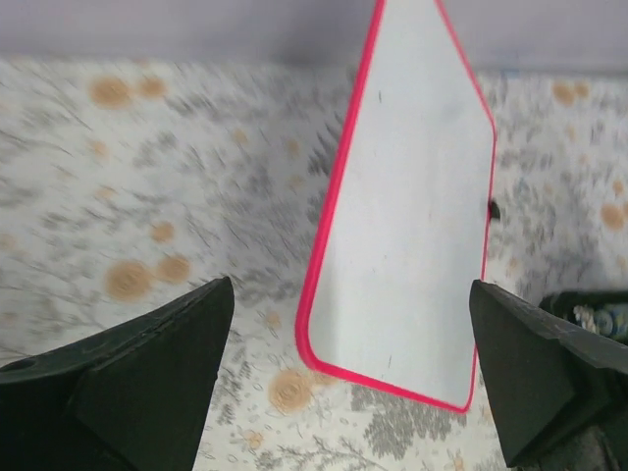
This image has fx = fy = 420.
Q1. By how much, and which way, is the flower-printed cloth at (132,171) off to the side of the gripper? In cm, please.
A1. It's 22.1 cm left.

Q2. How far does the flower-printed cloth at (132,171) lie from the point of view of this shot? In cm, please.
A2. The flower-printed cloth at (132,171) sits about 41.7 cm away.

